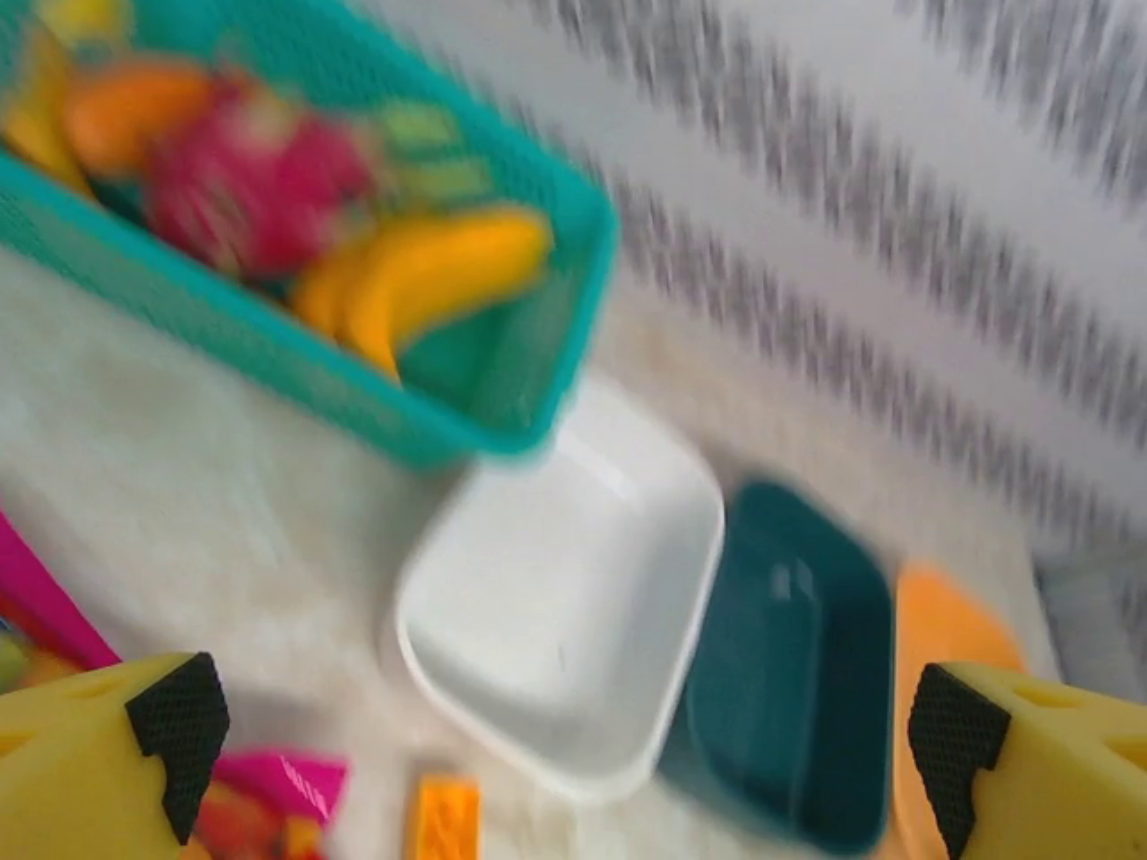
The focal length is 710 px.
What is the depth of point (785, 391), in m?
0.70
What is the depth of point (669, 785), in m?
0.42
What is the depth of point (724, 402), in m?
0.65
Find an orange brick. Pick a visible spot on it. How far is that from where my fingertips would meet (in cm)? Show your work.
Where the fingertips would meet: pixel (567, 693), depth: about 9.4 cm
Orange brick: pixel (443, 817), depth: about 34.1 cm
Ahead = object depth - fingertip depth = 34.1 - 9.4 = 24.7 cm
Right of the fingertips: about -5.8 cm
Down from the fingertips: about 15.2 cm
Distance = sqrt(ahead^2 + right^2 + down^2) = sqrt(24.7^2 + (-5.8)^2 + 15.2^2) = 29.6 cm
